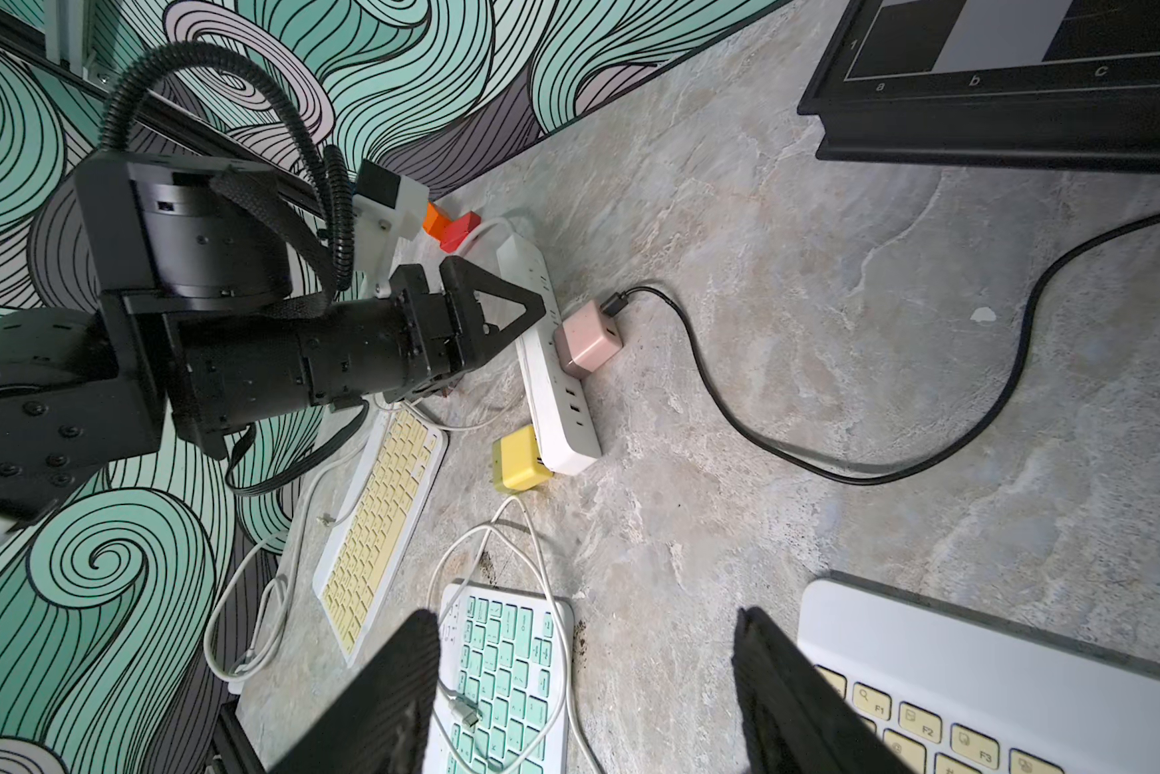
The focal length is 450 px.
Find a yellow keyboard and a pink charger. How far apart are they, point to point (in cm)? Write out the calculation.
Yellow keyboard: pixel (394, 480), depth ≈ 50.4 cm
Pink charger: pixel (589, 341), depth ≈ 33.9 cm
Difference in the image plane ≈ 25.3 cm
Depth difference = 50.4 - 33.9 = 16.5 cm
Total distance = sqrt(difference in the image plane^2 + depth difference^2) = sqrt(25.3^2 + 16.5^2) = 30.2 cm
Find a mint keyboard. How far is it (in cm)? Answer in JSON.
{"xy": [501, 649], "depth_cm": 33.9}
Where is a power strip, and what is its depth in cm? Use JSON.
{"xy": [554, 391], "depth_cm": 32.8}
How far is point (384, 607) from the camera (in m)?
0.457
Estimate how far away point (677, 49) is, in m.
0.423
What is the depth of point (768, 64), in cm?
32.8
